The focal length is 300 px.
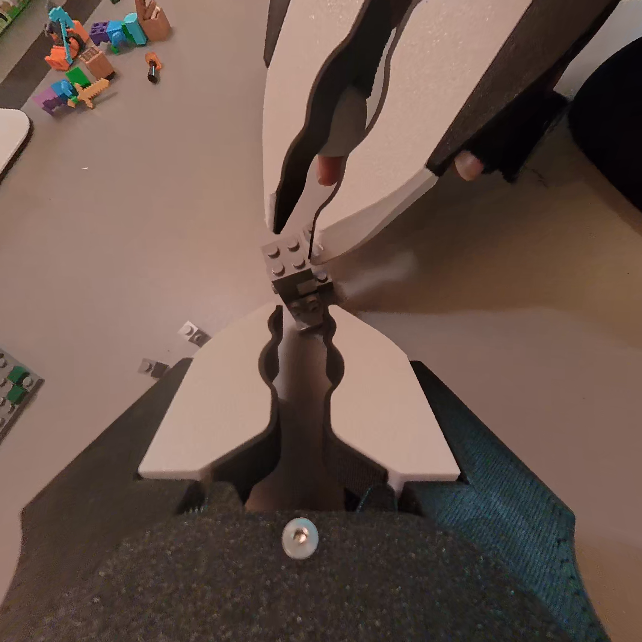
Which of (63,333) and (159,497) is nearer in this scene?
(159,497)

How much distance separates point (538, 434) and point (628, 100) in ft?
0.535

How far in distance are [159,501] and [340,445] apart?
0.124ft

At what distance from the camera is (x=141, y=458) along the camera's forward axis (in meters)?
0.062

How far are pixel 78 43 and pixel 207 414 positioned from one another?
376 millimetres

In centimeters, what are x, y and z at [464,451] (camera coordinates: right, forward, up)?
(3.2, 6.9, -2.9)

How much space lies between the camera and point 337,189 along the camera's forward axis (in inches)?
4.22

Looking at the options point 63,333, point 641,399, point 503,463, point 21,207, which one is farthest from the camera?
point 21,207

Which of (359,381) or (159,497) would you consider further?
(359,381)

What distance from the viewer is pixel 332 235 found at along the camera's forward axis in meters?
0.115

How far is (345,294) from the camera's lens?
0.157 metres

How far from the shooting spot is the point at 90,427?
149mm

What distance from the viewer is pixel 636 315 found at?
137 mm

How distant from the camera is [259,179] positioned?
0.623 ft

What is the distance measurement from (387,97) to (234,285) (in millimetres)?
111

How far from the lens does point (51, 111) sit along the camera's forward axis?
23.7 cm

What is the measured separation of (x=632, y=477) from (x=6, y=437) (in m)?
0.287

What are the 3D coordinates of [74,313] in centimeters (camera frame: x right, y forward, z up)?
(-14.8, 17.4, 0.4)

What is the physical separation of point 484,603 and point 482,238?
152 millimetres

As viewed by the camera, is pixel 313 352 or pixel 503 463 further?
pixel 313 352

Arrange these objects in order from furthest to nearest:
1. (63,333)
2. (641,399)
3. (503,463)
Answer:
(63,333)
(641,399)
(503,463)

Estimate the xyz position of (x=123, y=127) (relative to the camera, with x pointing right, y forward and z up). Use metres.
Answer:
(-0.149, 0.224, 0.146)

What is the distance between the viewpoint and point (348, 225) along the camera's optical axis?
111 mm
